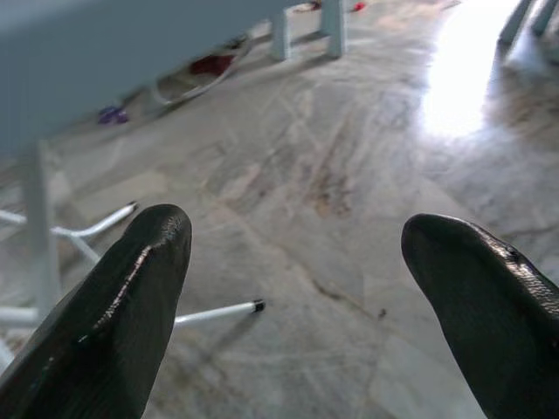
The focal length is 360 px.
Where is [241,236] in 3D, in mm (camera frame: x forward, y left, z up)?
(944, 111, -68)

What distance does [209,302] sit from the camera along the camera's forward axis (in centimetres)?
83.2

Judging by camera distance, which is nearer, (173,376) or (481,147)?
(173,376)

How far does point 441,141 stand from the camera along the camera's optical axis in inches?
46.49

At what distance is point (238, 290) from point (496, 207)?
2.455ft

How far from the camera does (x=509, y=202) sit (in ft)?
3.287

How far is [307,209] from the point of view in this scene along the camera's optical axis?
99.7 cm

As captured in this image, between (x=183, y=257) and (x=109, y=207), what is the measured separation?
1.041 m

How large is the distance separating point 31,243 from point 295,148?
0.897 metres

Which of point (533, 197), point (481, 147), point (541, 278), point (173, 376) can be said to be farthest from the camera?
point (481, 147)

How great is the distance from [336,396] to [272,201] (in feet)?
1.733

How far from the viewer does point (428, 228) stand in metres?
0.095

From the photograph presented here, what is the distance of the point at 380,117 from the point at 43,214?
115.2 cm

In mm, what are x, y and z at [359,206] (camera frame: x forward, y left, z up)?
(1002, -216, 12)

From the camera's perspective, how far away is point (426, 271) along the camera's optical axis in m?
0.095

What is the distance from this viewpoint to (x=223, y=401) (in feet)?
2.329

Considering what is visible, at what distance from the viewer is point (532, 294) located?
6.2 centimetres

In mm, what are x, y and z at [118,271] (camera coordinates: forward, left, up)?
(65, 31, -11)

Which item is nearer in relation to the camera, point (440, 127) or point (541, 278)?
point (541, 278)

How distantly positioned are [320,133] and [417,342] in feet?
2.416

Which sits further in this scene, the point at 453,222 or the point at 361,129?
the point at 361,129

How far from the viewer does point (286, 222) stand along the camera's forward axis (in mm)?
971

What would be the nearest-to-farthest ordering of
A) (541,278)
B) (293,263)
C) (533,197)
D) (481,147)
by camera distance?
(541,278) < (293,263) < (533,197) < (481,147)
